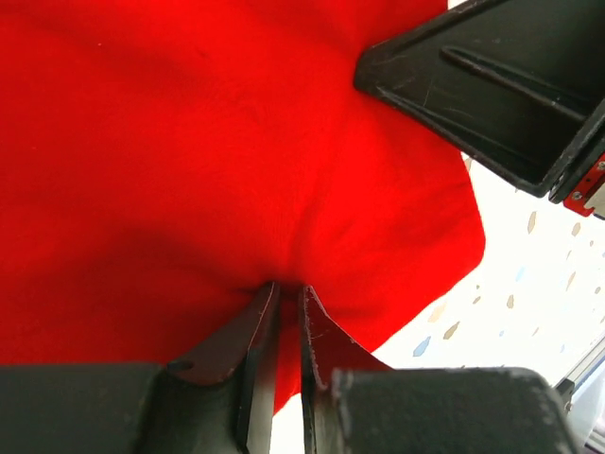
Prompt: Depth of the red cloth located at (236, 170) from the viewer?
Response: It's about 4.8 in away.

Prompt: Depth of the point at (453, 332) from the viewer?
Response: It's about 10.6 in away.

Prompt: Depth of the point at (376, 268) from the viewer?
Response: It's about 6.5 in away.

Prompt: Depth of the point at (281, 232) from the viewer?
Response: It's about 5.3 in away.

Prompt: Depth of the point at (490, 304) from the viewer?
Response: It's about 11.4 in away.

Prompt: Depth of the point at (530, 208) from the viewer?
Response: It's about 11.0 in away.

